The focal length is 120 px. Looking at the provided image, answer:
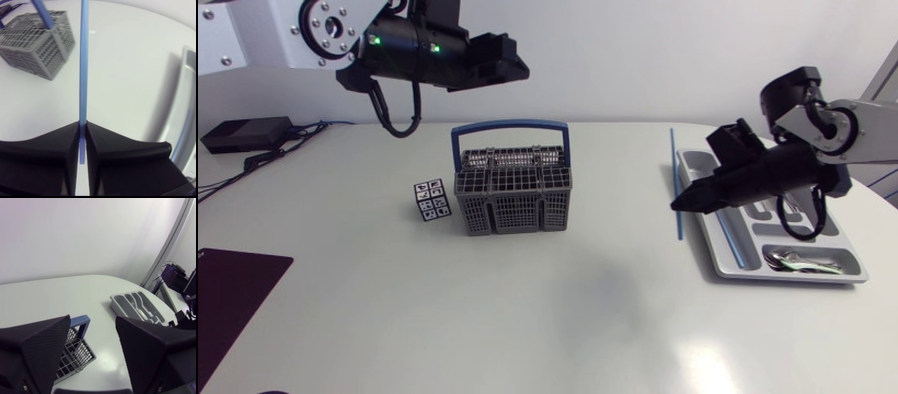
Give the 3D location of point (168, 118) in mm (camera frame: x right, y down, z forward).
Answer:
(129, 38, 198)

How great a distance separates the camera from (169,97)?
0.855 feet

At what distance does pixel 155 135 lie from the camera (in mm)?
231

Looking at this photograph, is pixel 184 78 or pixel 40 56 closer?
pixel 40 56

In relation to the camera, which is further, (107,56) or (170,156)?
(107,56)

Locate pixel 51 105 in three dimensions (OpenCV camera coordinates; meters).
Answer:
(-0.107, 0.018, 0.275)

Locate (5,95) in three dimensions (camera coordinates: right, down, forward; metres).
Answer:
(-0.279, -0.006, 0.299)

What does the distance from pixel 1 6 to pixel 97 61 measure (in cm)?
120.9

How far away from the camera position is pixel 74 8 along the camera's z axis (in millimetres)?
452

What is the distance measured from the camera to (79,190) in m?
0.198

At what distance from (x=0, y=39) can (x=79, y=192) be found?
1.391 ft

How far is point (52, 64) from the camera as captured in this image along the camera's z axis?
27.2cm

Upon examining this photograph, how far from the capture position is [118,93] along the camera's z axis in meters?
0.275

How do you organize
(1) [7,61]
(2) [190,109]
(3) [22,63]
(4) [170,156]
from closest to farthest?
(4) [170,156] < (2) [190,109] < (3) [22,63] < (1) [7,61]

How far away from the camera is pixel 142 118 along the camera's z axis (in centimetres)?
24.9

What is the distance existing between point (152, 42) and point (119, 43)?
0.109 m

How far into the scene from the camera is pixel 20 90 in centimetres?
29.9

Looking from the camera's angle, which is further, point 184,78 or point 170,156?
point 184,78

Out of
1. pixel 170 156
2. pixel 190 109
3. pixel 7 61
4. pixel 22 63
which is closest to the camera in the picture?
pixel 170 156

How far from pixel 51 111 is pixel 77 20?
354 millimetres

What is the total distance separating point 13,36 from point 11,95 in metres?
0.170

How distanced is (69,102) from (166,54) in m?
0.305

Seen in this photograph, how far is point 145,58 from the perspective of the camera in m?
0.308
